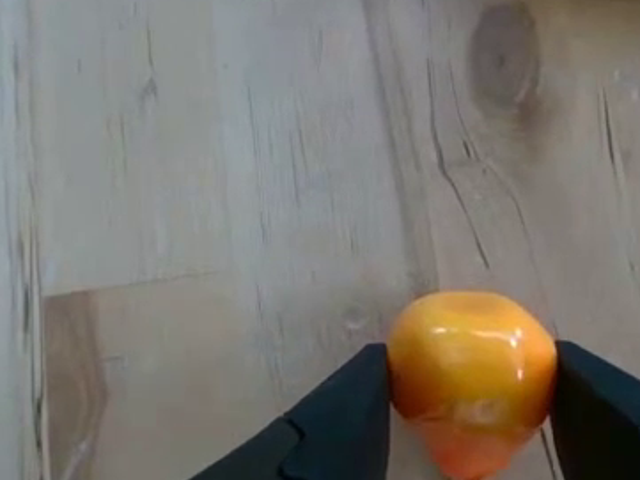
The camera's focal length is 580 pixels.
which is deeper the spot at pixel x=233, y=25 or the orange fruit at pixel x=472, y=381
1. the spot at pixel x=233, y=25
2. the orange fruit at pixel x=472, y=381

1. the spot at pixel x=233, y=25

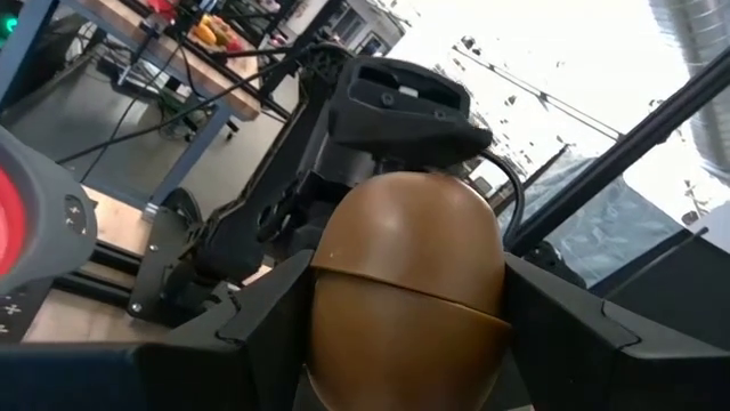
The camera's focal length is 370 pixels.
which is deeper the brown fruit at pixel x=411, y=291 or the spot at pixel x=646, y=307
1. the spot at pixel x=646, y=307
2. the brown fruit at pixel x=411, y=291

1. the spot at pixel x=646, y=307

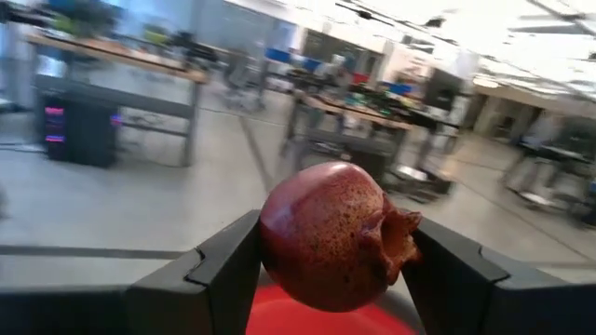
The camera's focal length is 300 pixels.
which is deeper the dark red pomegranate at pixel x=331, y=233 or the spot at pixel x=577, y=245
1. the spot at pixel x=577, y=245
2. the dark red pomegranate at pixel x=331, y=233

1. the spot at pixel x=577, y=245

